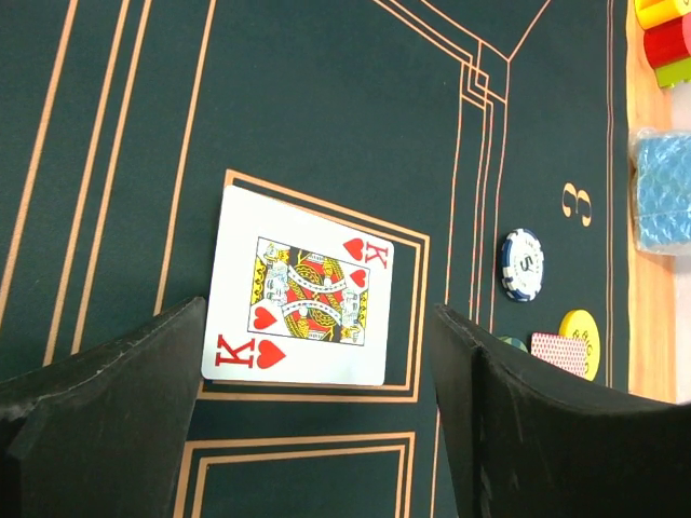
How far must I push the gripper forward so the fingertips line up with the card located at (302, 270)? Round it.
Approximately 3 cm
